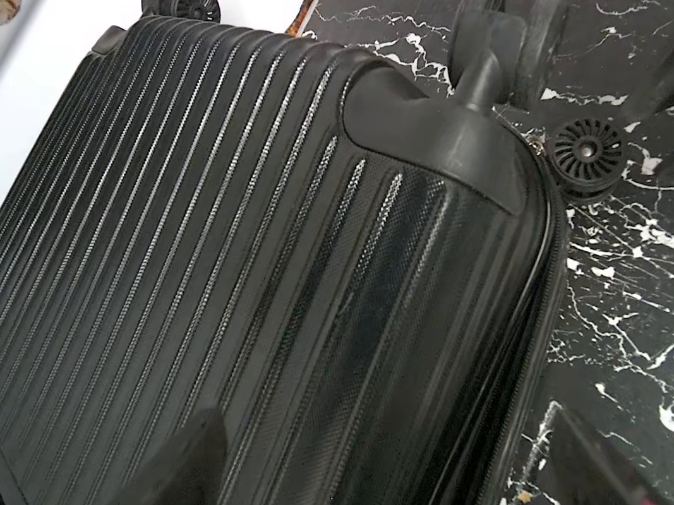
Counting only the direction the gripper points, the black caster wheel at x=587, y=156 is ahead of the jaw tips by 10.1 inches.
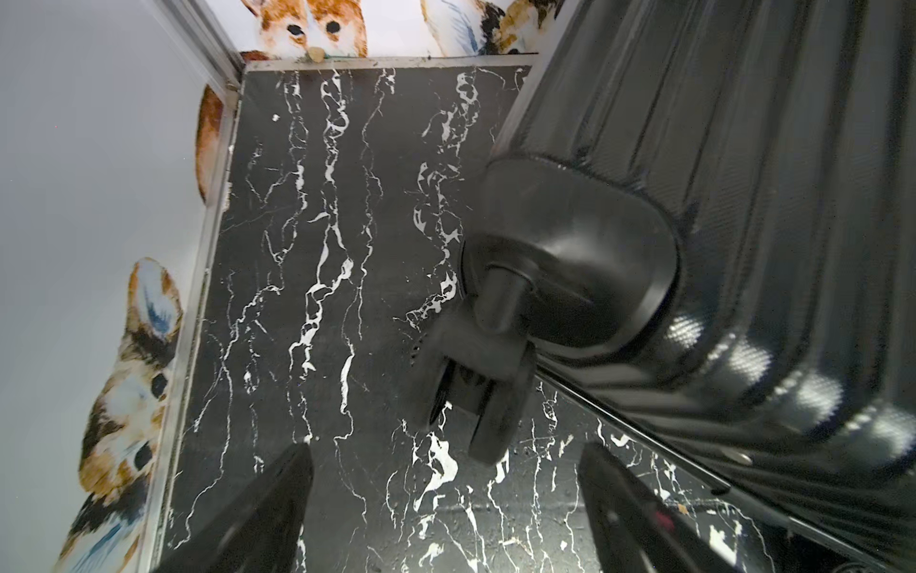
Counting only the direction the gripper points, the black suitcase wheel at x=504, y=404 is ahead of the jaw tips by 0.9 inches.
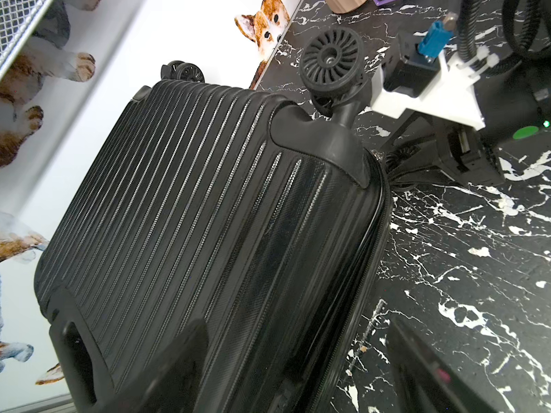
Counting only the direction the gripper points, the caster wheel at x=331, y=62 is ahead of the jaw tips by 4.9 inches.
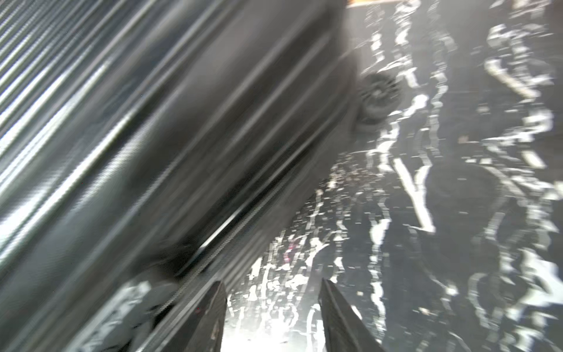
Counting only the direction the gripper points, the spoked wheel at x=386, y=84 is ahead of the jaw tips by 9.2 inches.
